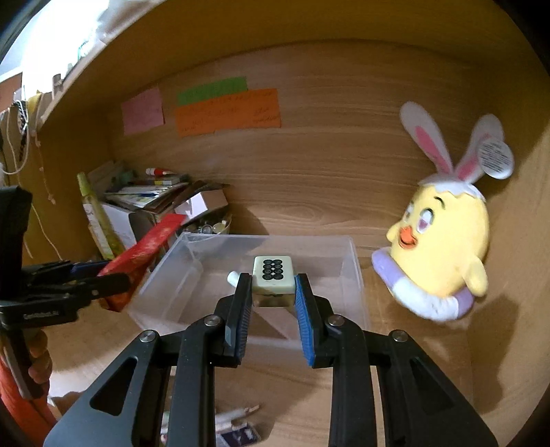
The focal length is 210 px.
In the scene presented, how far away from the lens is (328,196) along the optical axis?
33.8 cm

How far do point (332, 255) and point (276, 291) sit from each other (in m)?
0.20

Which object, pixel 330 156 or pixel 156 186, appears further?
pixel 156 186

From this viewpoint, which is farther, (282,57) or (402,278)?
(282,57)

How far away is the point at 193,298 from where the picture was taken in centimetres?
30.5

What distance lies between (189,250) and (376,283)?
0.30 m

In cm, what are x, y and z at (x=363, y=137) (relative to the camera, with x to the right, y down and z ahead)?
(13.4, -13.2, 26.6)

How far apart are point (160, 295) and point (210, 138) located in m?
0.27

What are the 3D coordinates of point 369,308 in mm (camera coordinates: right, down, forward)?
(136, 111, 258)

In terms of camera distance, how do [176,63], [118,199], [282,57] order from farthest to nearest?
[118,199] → [176,63] → [282,57]

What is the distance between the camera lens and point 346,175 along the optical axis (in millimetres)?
307

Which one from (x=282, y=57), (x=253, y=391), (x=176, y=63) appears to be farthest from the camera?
(x=176, y=63)

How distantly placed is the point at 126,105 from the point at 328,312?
1.799 ft

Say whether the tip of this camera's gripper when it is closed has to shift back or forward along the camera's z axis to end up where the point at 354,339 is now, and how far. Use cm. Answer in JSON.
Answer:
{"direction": "back", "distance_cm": 6.5}

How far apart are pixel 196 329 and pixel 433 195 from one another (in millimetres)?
254

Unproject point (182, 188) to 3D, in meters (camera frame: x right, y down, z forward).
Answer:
(-0.168, -0.077, 0.377)

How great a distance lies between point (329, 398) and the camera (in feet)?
0.54

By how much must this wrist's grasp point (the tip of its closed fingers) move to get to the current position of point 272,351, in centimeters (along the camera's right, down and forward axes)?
(0.1, 8.2, 5.1)

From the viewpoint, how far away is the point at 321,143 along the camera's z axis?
0.29m

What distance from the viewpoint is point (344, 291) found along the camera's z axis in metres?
0.29

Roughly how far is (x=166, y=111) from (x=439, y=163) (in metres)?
0.47

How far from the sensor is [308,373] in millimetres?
195

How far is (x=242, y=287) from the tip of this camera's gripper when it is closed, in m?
0.03

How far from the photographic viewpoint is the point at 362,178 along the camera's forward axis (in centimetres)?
30.1

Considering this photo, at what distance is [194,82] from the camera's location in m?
0.29

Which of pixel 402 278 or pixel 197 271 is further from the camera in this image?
pixel 197 271

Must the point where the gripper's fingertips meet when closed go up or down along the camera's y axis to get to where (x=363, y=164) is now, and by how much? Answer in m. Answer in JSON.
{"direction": "up", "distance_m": 0.133}
